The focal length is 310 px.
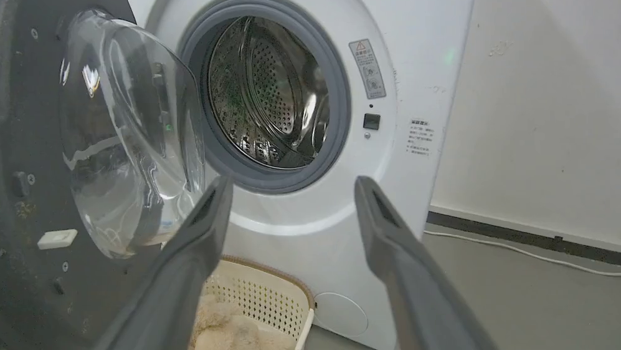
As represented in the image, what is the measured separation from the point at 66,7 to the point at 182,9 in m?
0.284

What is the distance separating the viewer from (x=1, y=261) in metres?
0.173

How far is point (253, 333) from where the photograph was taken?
1.834 ft

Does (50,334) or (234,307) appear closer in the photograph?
(50,334)

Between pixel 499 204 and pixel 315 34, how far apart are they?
0.798 meters

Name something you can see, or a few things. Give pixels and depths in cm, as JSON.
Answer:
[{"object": "cream plush toy", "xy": [230, 345], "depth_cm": 51.4}]

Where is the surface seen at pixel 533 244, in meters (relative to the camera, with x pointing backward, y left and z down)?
(-0.936, -0.651, 0.202)

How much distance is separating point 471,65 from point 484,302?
59.2cm

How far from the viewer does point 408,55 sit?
375 millimetres

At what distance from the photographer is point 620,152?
77.8cm

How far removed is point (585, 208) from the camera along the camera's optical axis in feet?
2.796

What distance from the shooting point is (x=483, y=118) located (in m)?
0.854

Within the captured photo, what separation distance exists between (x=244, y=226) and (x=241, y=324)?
0.586 ft

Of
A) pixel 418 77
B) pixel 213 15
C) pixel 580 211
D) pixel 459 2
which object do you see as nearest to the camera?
pixel 459 2

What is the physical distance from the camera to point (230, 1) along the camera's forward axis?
448mm

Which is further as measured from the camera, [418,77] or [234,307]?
[234,307]

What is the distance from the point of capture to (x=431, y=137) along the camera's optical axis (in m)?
0.405

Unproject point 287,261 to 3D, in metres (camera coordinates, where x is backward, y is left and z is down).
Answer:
(-0.602, 0.047, 0.169)
